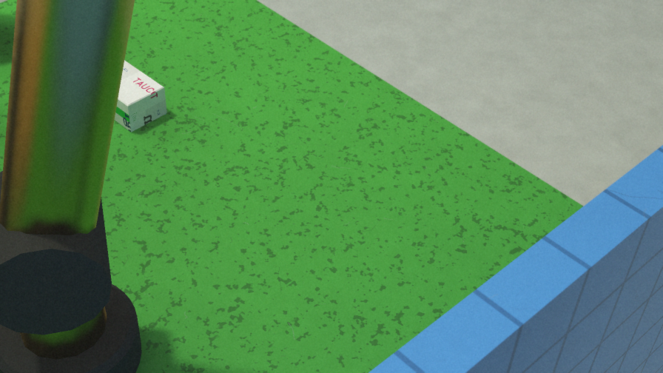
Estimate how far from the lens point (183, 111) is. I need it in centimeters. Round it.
About 78 cm.
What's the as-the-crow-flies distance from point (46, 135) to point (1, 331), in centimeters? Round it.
Estimated: 18 cm.
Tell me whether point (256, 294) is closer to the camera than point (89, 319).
no
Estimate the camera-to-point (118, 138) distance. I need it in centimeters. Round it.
It's roughly 75 cm from the lens.
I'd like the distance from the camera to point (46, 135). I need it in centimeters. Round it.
Around 43 cm.
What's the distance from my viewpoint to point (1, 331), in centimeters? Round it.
Maybe 55 cm.
